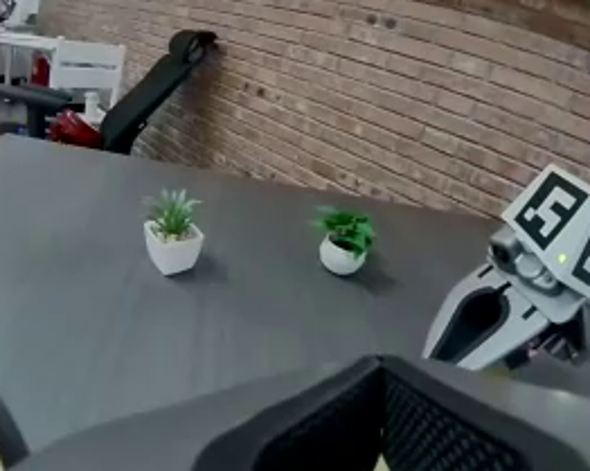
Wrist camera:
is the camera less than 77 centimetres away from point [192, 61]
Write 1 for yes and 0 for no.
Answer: 0
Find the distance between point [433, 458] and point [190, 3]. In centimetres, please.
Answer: about 189.8 centimetres
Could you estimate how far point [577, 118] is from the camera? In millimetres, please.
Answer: about 653 millimetres
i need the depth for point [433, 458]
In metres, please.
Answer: about 0.079 metres
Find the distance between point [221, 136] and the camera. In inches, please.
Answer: about 58.6 inches
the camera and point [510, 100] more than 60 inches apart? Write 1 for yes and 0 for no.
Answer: 0
